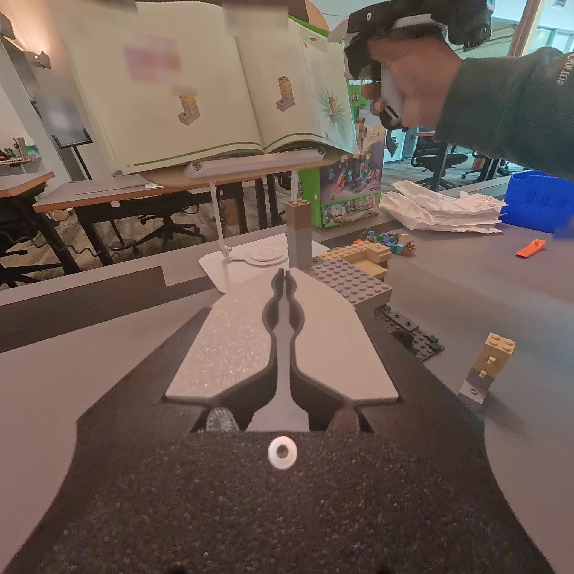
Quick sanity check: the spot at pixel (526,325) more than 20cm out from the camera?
yes
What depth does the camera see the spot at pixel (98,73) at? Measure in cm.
26.6
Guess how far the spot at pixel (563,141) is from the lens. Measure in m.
0.214
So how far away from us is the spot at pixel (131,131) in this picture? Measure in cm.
27.8
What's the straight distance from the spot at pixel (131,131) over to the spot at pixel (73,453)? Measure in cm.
32.3
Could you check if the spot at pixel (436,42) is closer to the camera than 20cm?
no
